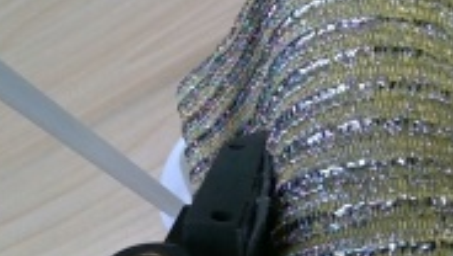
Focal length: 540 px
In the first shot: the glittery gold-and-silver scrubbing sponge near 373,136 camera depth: 8.0 centimetres
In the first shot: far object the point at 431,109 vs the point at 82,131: the point at 82,131
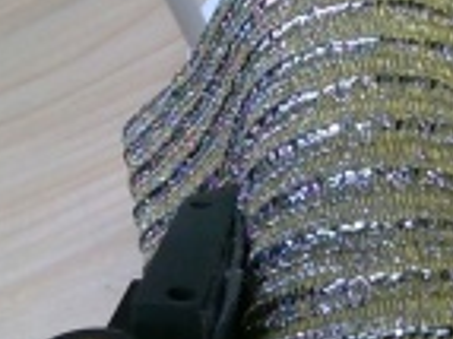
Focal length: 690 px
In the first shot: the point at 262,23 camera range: 10.7 centimetres
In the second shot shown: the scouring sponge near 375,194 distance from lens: 8.2 centimetres
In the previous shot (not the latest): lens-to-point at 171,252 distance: 7.4 centimetres
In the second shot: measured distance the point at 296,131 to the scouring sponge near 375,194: 1.4 centimetres
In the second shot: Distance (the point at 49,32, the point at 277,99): 20.2 centimetres
